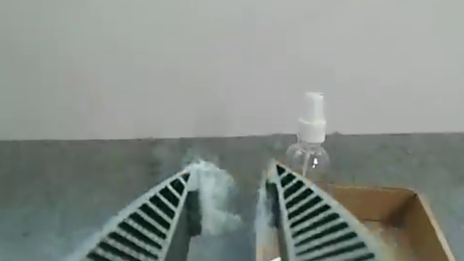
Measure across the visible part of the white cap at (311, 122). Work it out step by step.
Actual size: about 4.2 cm
Edge pixels: (311, 92), (311, 142)
Size in pixels = 142 - 92 = 50 px
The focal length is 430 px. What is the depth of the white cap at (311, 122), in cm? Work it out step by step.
Distance from the camera = focal length * actual size / size in pixels = 430 * 4.2 / 50 = 36.1 cm
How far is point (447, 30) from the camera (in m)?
0.572
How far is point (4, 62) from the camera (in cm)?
53.3
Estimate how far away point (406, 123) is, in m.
0.642
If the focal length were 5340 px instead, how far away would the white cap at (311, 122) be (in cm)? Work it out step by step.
Distance from the camera = focal length * actual size / size in pixels = 5340 * 4.2 / 50 = 448.6 cm
